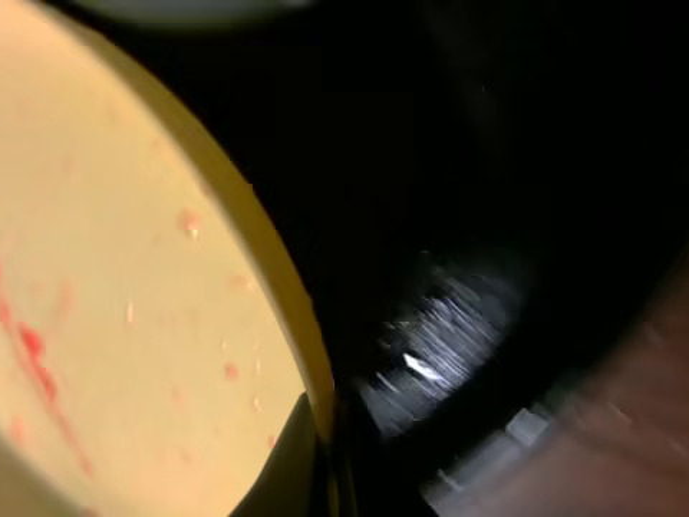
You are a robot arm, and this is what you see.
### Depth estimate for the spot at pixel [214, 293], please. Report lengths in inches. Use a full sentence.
The distance from the camera to the spot at pixel [214, 293] is 4.1 inches.

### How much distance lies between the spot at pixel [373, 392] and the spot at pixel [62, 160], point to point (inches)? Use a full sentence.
The Euclidean distance from the spot at pixel [373, 392] to the spot at pixel [62, 160] measures 4.0 inches.

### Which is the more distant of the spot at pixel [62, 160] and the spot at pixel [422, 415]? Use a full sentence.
Between the spot at pixel [422, 415] and the spot at pixel [62, 160], the one that lies farther from the camera is the spot at pixel [422, 415].

